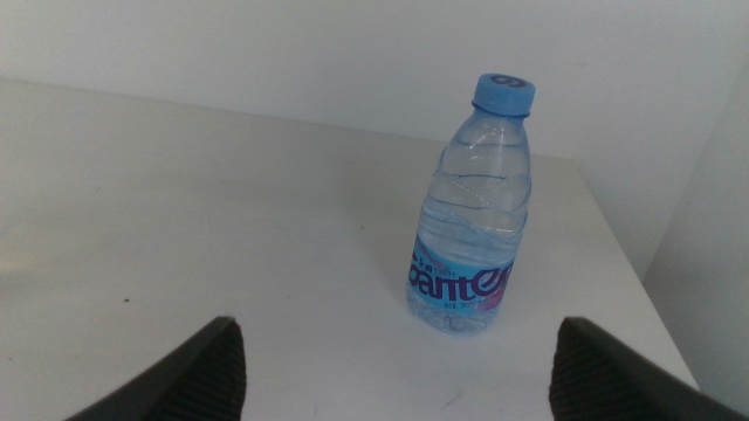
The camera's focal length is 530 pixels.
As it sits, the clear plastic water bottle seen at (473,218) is 6.6 in tall.
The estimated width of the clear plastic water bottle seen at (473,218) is 2.3 in.
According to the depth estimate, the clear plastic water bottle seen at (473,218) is 11.9 in from the camera.
